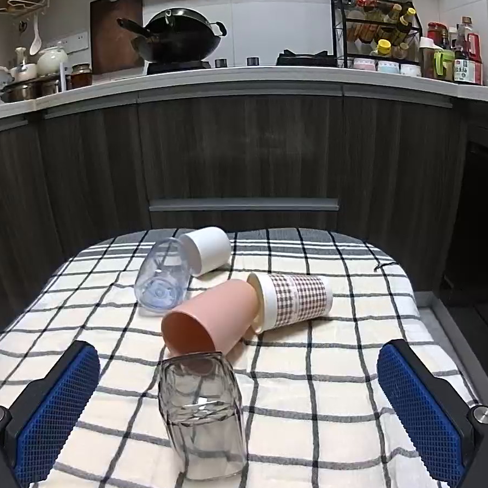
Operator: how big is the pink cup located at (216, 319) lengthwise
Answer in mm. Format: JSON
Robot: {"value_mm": 112}
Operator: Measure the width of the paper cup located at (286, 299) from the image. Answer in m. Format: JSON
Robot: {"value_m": 0.056}
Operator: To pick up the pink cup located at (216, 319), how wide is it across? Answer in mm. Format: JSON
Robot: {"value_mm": 68}
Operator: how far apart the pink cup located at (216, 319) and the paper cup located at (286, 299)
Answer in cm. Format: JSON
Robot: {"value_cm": 8.8}
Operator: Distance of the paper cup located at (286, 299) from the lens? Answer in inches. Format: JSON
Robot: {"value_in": 14.6}
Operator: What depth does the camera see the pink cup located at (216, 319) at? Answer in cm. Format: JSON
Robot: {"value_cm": 32.6}
